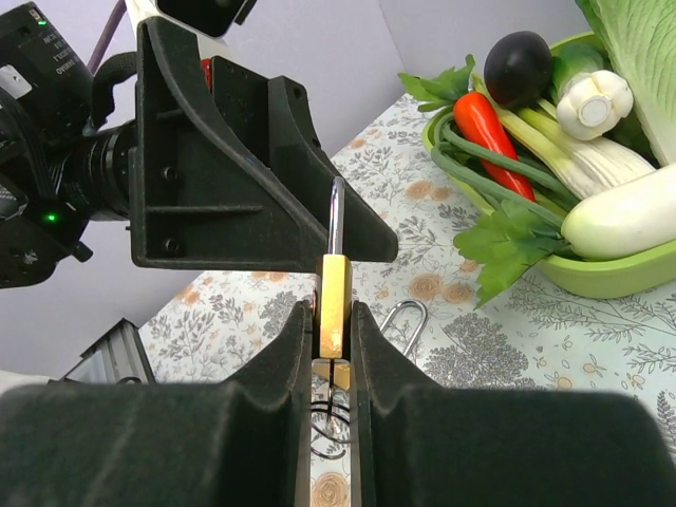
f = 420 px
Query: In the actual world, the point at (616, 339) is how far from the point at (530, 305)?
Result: ~7.7 centimetres
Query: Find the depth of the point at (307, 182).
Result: ~20.9 centimetres
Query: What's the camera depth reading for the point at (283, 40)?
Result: ~71.2 centimetres
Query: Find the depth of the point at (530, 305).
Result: ~40.5 centimetres
